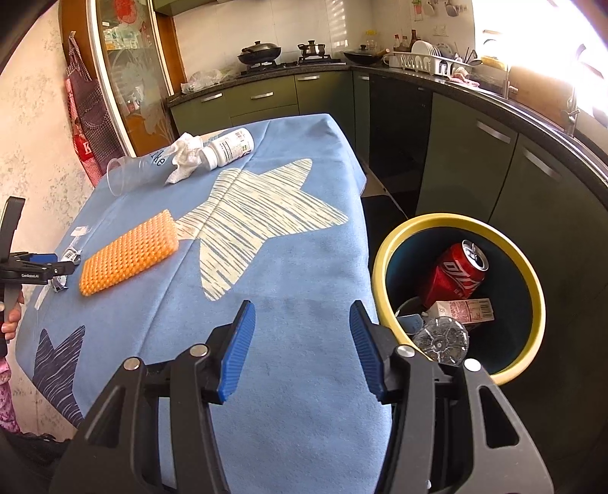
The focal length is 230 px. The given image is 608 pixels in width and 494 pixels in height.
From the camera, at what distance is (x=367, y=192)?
4.646ft

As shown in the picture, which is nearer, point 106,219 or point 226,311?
point 226,311

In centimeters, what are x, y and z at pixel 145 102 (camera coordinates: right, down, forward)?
(-92.6, -87.2, 94.8)

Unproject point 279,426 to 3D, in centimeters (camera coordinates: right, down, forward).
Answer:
(-1.3, 10.6, 10.9)

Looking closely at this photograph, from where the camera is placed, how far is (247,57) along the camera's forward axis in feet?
3.96

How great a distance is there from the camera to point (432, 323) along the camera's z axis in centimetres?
20.5

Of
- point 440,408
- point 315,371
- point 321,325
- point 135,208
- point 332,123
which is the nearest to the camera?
point 440,408

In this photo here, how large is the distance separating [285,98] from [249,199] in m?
1.41

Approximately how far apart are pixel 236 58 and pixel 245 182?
1.87 meters

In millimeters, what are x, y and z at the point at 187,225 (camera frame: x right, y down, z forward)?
(-135, -28, 254)

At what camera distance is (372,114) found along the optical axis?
1.18 meters

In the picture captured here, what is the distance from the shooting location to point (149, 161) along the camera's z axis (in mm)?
429

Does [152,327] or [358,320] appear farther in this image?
[152,327]

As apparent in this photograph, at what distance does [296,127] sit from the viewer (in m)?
0.39

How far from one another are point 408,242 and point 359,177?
191 millimetres

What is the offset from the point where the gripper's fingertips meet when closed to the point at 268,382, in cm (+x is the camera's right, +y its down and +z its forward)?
(-2.2, 4.8, 0.2)

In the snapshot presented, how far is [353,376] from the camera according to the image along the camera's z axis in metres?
0.13

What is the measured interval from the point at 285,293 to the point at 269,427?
98 millimetres

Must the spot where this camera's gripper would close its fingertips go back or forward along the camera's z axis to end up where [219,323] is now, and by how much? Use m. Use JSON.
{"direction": "forward", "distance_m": 0.034}

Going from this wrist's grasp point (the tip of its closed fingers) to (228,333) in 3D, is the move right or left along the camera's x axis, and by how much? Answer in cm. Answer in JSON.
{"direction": "left", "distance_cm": 3.0}

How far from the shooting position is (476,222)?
0.26m

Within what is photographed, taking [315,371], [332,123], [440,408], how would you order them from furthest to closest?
[332,123] → [315,371] → [440,408]

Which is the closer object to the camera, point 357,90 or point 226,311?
point 226,311

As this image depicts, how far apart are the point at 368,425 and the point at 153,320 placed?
185mm

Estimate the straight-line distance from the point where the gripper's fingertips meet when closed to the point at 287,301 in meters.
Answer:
0.04

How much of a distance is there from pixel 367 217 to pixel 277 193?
3.486 ft

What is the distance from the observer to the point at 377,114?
1.12m
